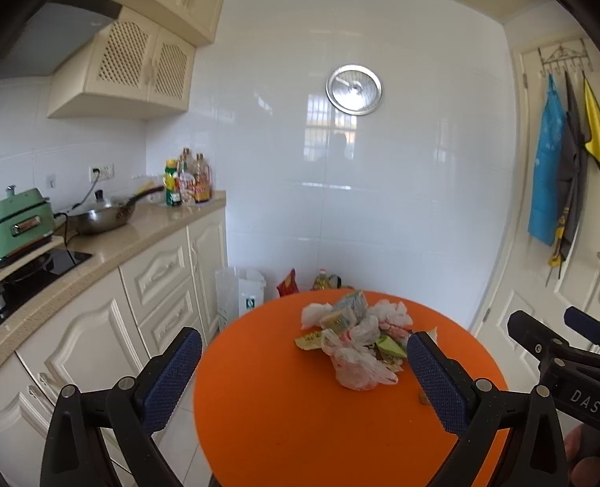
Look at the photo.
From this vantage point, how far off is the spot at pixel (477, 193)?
about 1.28 metres
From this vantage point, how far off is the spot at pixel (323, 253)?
about 1.51 metres
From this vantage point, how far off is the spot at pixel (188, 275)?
about 1.03 metres
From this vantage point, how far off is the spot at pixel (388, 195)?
about 1.36 metres
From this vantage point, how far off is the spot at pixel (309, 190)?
about 1.39 metres
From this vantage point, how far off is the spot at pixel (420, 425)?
about 0.30 metres
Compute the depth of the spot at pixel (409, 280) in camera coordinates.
about 1.52 metres
